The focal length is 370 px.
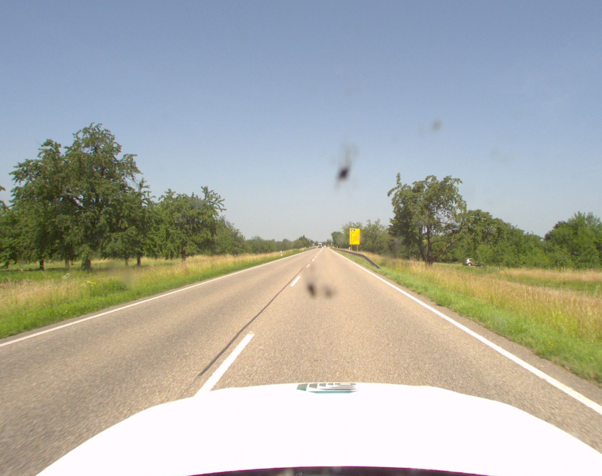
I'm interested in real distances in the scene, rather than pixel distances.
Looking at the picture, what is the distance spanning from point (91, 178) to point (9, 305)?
21.7 meters

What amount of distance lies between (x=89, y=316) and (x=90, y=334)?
77.2 inches

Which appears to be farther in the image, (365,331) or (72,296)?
(72,296)

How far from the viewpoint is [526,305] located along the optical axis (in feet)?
30.7

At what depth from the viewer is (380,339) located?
5858 millimetres

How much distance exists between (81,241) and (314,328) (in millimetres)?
27492

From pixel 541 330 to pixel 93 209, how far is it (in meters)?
29.8

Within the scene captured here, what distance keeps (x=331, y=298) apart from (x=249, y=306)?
2.55m

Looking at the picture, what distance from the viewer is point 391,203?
25576 mm

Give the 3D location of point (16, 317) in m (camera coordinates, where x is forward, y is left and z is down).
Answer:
(8.23, 6.09, 1.69)

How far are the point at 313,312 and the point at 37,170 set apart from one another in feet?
89.1

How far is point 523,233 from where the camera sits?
223ft

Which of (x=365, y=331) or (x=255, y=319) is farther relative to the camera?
(x=255, y=319)

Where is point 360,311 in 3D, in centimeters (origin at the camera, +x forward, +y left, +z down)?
(824, -139, 166)

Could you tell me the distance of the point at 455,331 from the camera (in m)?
6.21

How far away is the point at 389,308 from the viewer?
8.60 meters

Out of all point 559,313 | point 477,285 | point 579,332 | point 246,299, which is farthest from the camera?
point 477,285

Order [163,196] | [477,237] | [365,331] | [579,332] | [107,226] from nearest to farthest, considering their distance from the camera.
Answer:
1. [365,331]
2. [579,332]
3. [477,237]
4. [107,226]
5. [163,196]

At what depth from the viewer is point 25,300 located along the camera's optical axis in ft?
33.7

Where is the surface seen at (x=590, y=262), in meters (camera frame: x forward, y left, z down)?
(41.81, -34.82, 2.86)

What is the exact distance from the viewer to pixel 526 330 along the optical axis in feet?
19.4

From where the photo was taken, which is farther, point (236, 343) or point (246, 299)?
point (246, 299)

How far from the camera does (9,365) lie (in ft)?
16.2
